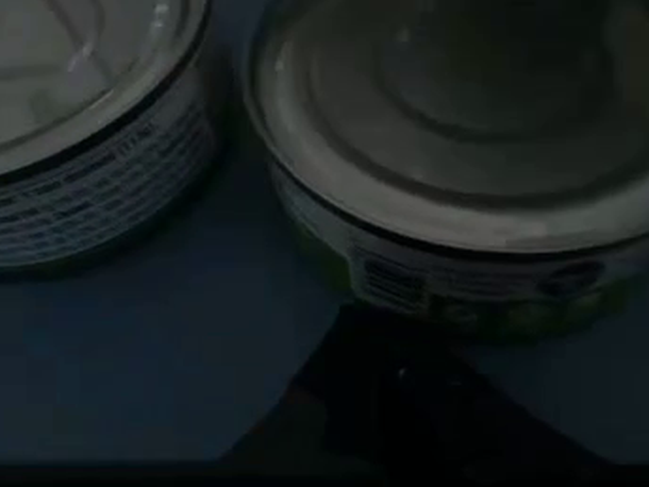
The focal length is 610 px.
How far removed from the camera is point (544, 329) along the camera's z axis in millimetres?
104

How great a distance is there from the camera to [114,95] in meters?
0.108

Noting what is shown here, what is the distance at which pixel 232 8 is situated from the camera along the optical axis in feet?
0.557

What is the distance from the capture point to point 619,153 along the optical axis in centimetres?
8.8

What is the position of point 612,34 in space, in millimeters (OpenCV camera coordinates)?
(48, -35, 100)

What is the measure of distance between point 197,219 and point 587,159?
0.079 m

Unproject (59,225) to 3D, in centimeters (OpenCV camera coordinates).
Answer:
(-4.8, -0.3, 11.2)

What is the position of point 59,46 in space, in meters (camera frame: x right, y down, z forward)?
(-0.051, -0.038, 0.117)

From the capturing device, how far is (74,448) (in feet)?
0.353

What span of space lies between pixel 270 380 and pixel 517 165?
0.057 m

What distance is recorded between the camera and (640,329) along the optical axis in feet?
0.361

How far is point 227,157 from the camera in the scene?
13.9cm

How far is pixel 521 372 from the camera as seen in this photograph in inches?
4.23

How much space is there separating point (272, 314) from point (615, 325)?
2.50 inches

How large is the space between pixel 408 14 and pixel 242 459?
8.1cm

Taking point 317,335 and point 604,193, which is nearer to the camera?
point 604,193

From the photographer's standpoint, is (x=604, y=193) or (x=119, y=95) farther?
(x=119, y=95)

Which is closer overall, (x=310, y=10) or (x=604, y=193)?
(x=604, y=193)

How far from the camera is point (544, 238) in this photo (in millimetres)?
82

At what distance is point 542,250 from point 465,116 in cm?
2.5

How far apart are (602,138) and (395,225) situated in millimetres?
34
